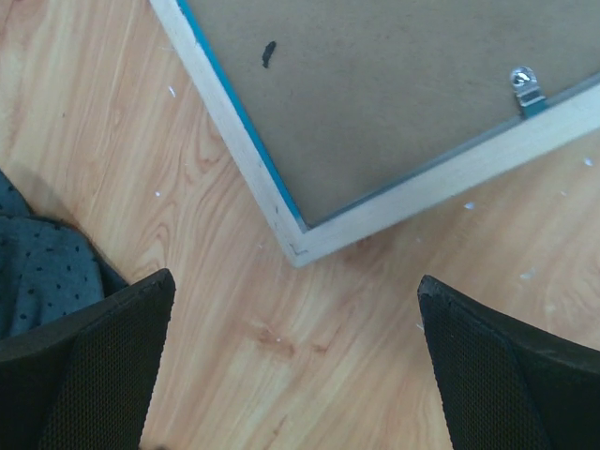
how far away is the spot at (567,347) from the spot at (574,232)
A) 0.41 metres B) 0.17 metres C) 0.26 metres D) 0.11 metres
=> D)
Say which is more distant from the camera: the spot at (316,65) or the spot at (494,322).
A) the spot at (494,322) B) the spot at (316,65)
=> B)
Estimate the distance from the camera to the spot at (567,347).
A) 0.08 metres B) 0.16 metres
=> A)
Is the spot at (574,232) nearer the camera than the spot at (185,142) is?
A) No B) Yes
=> B)
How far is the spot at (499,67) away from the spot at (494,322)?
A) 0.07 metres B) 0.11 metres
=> B)
